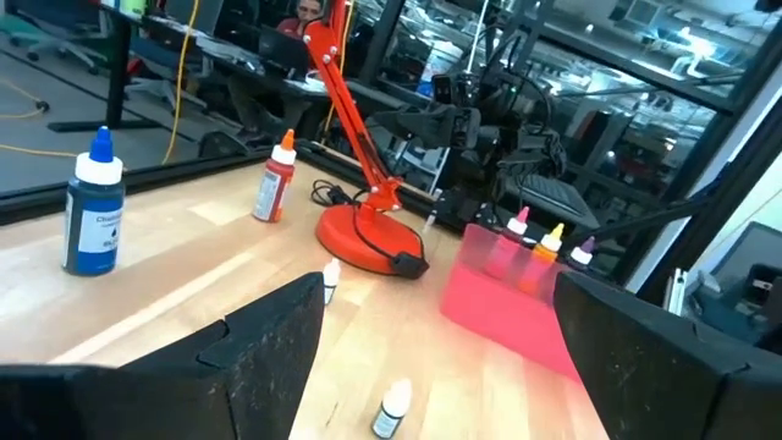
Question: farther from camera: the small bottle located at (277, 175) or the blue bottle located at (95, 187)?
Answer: the small bottle

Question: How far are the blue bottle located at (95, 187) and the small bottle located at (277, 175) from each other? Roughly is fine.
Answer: 21 cm

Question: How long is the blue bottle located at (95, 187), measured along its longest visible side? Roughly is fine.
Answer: 12 cm

